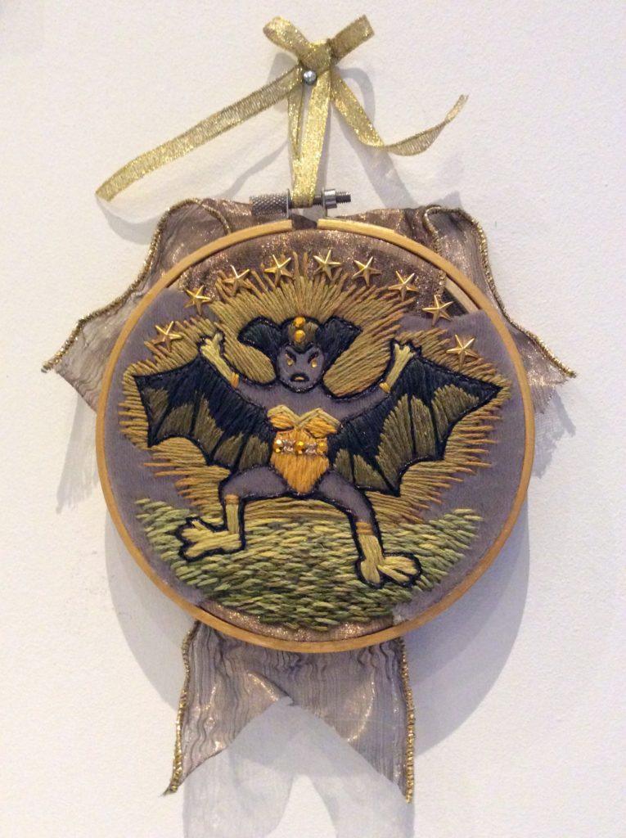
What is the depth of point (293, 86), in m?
0.241
